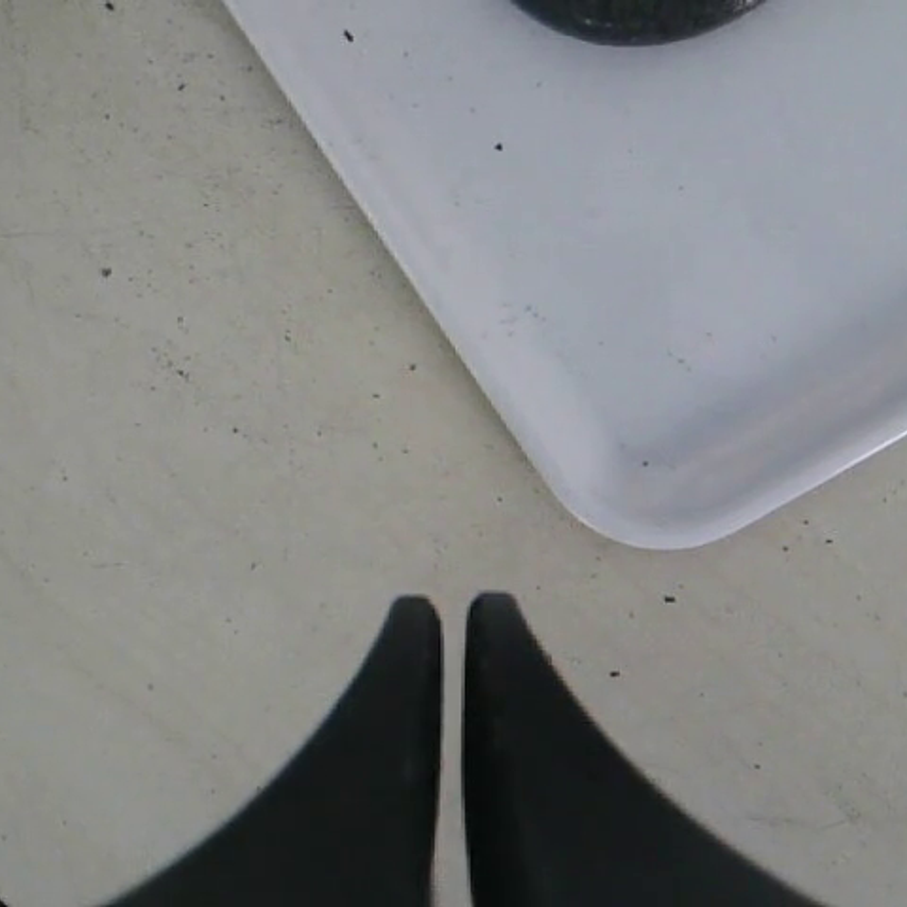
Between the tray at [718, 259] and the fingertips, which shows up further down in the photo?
the fingertips
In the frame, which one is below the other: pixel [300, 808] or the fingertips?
pixel [300, 808]
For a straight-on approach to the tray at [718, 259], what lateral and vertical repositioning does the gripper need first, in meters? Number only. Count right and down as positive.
(0.066, -0.028)
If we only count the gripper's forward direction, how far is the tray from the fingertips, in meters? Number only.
0.125
